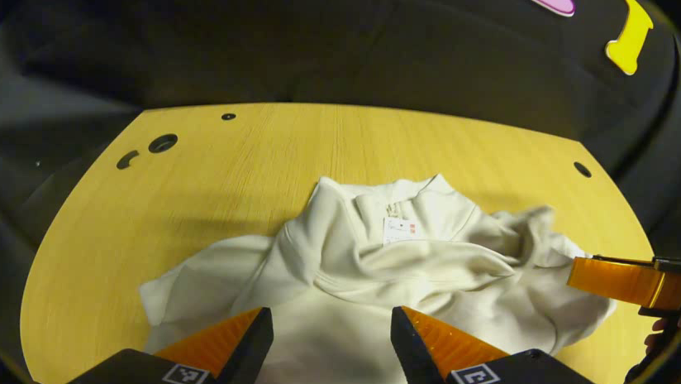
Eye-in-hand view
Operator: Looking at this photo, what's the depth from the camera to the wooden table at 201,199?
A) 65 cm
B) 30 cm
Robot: B
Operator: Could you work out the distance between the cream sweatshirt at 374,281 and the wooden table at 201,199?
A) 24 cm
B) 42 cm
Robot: A
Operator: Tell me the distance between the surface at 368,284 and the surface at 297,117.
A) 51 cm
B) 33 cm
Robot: B
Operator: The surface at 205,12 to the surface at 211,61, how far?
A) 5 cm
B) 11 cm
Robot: B
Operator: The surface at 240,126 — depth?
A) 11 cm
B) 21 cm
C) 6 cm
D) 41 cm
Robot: D
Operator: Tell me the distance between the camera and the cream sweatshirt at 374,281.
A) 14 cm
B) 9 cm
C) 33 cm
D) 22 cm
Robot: D
